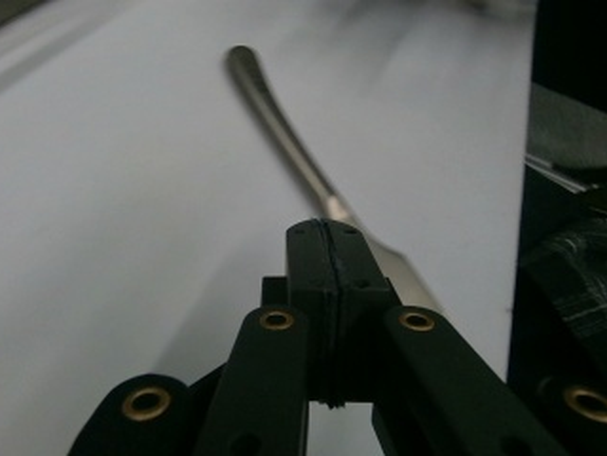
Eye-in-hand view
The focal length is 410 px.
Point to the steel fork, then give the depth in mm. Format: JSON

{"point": null, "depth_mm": null}

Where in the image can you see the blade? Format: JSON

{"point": [399, 272]}

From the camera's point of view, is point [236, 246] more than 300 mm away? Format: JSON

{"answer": false}

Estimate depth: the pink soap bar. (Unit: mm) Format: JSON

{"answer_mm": null}

